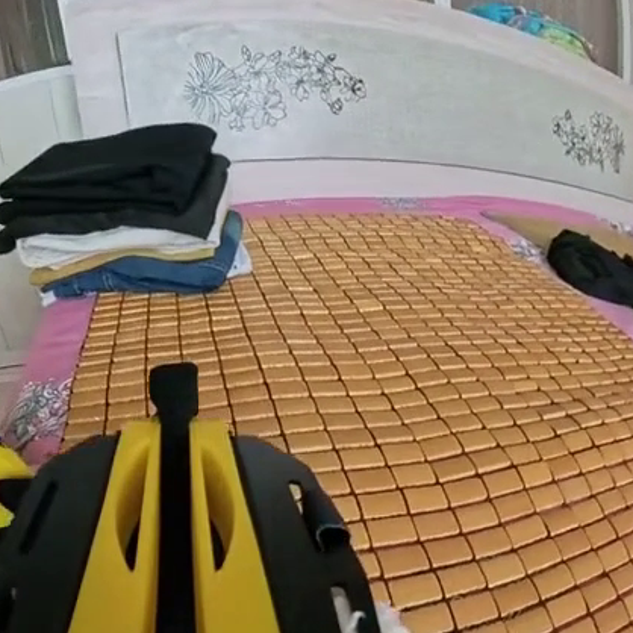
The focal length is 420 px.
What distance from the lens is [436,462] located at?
1.196 ft

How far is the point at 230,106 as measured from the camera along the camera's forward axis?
91.9 centimetres

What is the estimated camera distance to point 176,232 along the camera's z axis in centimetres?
52.6

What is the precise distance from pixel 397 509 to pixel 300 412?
0.13 meters

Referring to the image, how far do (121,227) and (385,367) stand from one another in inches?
14.41

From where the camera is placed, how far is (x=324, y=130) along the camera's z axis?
1.01m

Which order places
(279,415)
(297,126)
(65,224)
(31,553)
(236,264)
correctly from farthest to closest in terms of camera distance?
1. (297,126)
2. (236,264)
3. (65,224)
4. (279,415)
5. (31,553)

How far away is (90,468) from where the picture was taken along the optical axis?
0.08m

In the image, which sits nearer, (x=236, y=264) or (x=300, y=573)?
(x=300, y=573)

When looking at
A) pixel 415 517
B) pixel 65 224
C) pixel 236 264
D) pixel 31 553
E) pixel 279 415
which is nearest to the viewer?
pixel 31 553

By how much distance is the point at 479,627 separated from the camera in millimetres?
236

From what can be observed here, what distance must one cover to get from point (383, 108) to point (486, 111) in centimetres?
31.5

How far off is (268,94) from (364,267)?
0.50 metres

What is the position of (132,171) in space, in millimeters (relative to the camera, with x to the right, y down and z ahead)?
(-207, -183, 474)

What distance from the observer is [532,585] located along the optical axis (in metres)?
0.27

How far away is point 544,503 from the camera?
340 mm

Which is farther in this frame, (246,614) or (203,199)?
(203,199)

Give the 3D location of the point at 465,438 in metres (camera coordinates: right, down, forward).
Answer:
(0.147, 0.107, 0.396)

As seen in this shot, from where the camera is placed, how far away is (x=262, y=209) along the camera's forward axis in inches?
38.23

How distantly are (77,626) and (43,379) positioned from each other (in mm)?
466

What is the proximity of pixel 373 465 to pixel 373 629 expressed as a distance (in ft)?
0.99

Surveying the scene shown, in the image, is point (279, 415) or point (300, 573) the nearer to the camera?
point (300, 573)

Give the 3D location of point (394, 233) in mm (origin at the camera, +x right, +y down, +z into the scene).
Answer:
(162, -169, 893)
